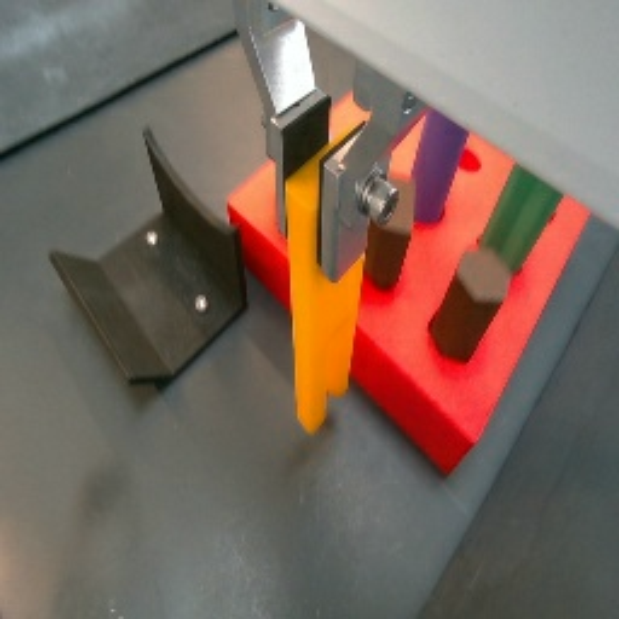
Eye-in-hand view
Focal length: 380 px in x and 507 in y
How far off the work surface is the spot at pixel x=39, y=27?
5.7 cm.

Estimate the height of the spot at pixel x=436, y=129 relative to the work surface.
11.3 cm.

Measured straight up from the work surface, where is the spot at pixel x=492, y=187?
5.0 cm.

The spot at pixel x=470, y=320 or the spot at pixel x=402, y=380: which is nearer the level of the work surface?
The spot at pixel x=402, y=380.

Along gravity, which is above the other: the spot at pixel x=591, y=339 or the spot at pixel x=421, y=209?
The spot at pixel x=421, y=209.

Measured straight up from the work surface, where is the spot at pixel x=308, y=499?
0.0 cm.

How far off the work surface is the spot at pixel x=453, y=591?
1.7 cm.

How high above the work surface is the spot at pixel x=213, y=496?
0.0 cm.

